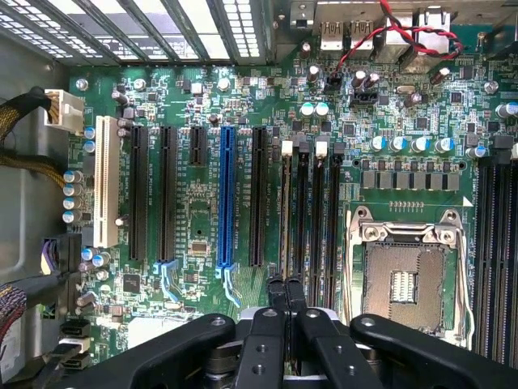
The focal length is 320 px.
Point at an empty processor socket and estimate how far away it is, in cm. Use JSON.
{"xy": [405, 279], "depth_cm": 20.4}
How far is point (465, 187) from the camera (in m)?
0.201
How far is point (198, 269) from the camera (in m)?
0.216
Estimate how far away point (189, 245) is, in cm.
21.7
